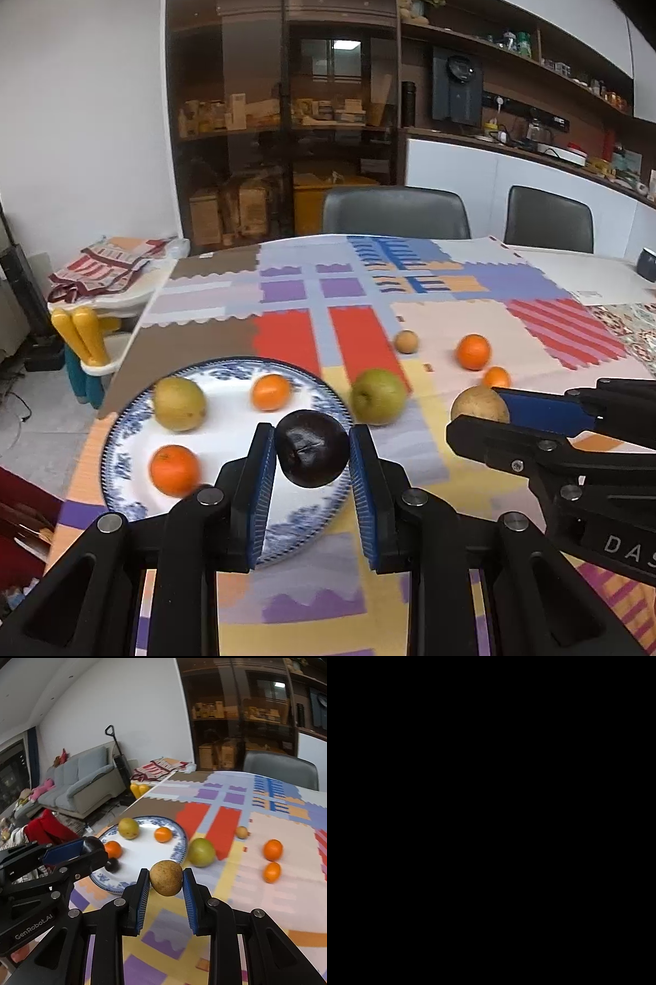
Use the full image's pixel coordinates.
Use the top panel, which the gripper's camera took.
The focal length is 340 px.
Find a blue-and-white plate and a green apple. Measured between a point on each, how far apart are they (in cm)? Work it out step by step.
Blue-and-white plate: pixel (123, 447), depth ≈ 25.1 cm
Green apple: pixel (377, 397), depth ≈ 26.5 cm
Offset across the image ≈ 22.0 cm
Depth offset = 26.5 - 25.1 = 1.4 cm
Straight-line distance = √(offset across the image² + depth offset²) = √(22.0² + 1.4²) = 22.0 cm
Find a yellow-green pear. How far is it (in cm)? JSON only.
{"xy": [178, 403], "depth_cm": 25.6}
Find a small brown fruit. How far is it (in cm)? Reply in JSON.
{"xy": [407, 341], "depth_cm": 35.9}
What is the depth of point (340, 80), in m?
1.025
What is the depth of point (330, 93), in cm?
109.2
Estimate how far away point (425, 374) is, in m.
0.340
